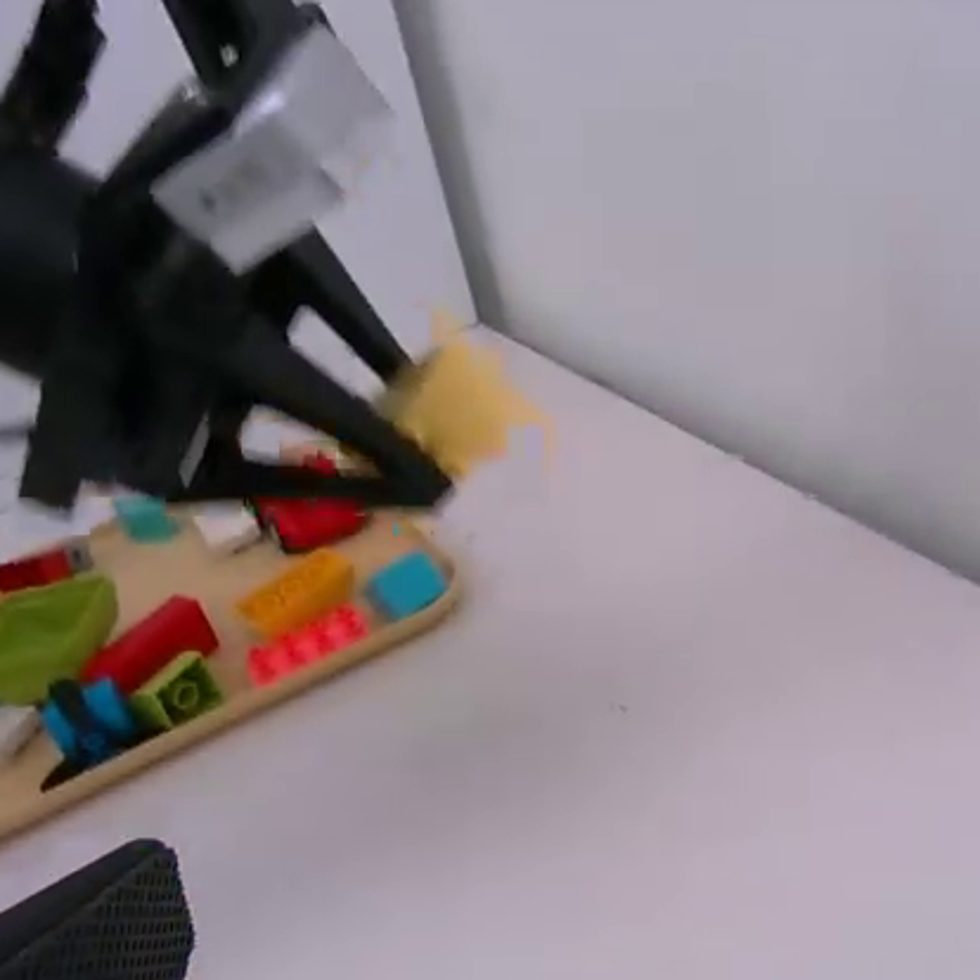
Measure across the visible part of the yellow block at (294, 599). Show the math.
Physical size ≈ 6.2 cm
Endpoints: (253, 627), (350, 562)
Size in the image = √((350 − 253)² + (627 − 562)²) = 117 px
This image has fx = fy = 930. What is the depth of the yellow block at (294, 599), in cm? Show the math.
Depth = focal length × physical size ÷ size in the image = 930 × 6.2 ÷ 117 = 49.3 cm
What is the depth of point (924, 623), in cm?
44.6
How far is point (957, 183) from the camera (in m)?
0.406
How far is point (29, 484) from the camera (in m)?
0.225
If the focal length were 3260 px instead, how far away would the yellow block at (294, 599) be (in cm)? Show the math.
Depth = focal length × physical size ÷ size in the image = 3260 × 6.2 ÷ 117 = 172.8 cm
